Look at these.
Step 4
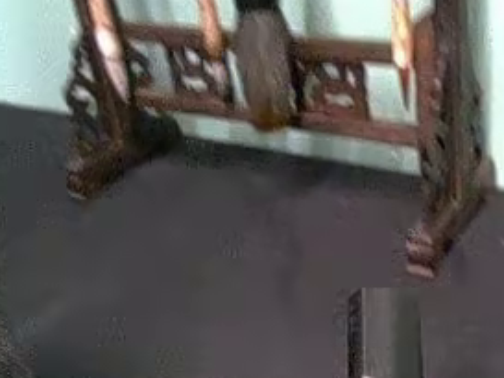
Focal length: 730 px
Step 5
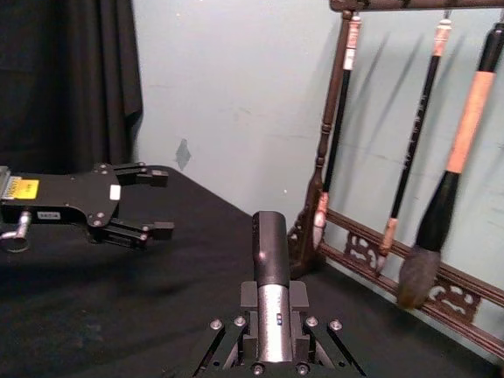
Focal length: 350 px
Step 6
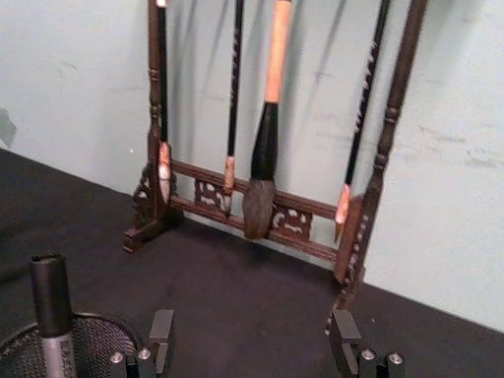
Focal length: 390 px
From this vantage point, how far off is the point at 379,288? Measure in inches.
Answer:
about 17.0 in
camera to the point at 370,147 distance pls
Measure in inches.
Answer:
about 15.4 in
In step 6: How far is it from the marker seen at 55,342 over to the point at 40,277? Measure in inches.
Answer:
about 1.5 in
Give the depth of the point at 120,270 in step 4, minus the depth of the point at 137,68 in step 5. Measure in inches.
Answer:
-19.5 in
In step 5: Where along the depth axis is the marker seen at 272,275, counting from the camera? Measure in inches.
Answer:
about 6.1 in
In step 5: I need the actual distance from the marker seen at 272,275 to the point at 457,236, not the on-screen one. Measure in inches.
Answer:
about 11.5 in
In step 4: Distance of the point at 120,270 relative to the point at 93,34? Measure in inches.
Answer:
about 6.2 in
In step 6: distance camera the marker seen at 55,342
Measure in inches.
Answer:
about 8.3 in
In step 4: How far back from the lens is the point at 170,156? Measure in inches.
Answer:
about 21.8 in
